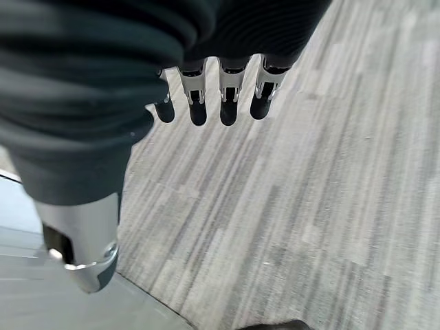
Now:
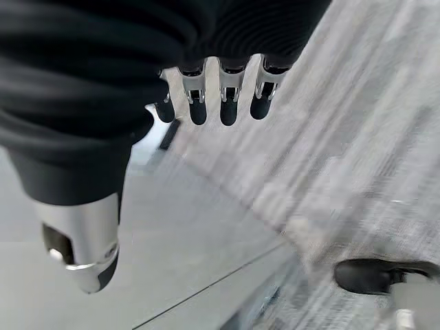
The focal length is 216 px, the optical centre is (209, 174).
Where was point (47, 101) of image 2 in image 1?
on the gripper
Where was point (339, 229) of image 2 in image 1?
[229, 298]
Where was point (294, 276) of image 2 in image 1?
out of view
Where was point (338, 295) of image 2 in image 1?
out of view
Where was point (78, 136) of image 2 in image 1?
on the gripper
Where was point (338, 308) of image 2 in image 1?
out of view
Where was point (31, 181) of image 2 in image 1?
on the gripper
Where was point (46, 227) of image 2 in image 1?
on the gripper
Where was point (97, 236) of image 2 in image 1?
on the gripper
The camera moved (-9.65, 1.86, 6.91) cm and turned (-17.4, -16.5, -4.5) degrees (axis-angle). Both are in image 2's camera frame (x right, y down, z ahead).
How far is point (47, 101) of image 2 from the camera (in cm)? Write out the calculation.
Match in image 1: it moves with the camera, so can't triangulate
Depth: about 4.6 cm
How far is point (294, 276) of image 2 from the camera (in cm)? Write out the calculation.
Match in image 1: out of view, so can't triangulate
Depth: about 49.3 cm
